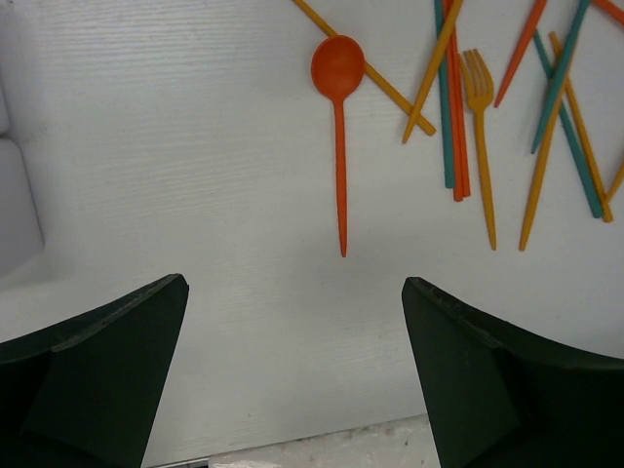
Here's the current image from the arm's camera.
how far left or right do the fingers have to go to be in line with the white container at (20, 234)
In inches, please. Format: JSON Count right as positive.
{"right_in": -8.0}
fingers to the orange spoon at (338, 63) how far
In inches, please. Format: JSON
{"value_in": 7.6}
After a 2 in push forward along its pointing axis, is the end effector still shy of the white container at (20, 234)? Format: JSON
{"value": true}
